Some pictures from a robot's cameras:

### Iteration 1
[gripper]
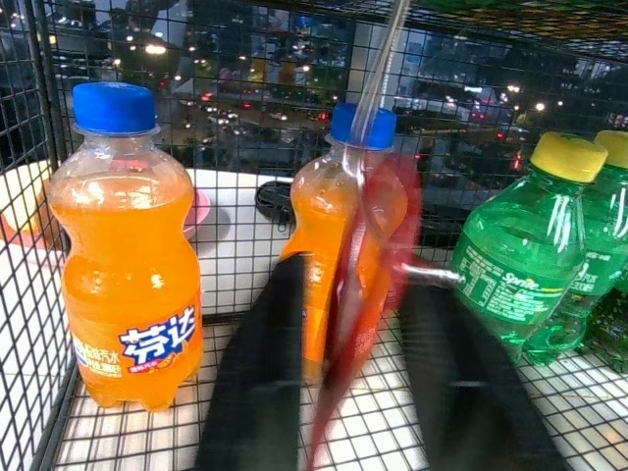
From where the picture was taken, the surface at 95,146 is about 6 in away.

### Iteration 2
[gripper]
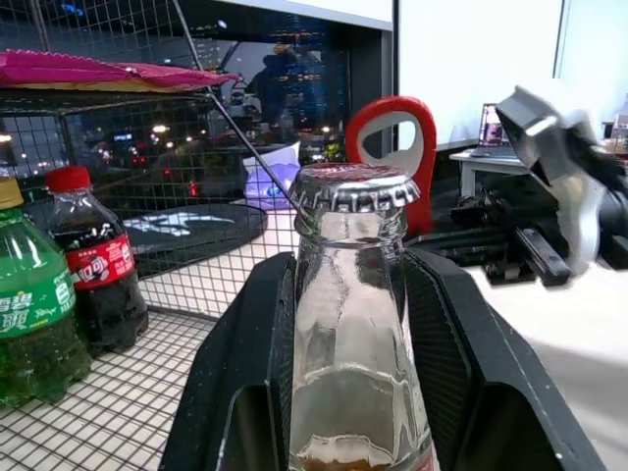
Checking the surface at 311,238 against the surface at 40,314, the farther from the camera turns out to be the surface at 40,314.
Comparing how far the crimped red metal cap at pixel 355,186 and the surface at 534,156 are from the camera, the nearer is the crimped red metal cap at pixel 355,186.
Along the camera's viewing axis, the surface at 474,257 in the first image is 9 in out.
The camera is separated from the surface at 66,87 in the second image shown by 7 in.
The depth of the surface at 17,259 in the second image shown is 10 in.
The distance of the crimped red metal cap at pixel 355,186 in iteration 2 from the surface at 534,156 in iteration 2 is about 6 in.
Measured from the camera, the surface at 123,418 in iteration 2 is 11 in away.
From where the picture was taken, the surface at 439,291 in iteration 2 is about 3 in away.
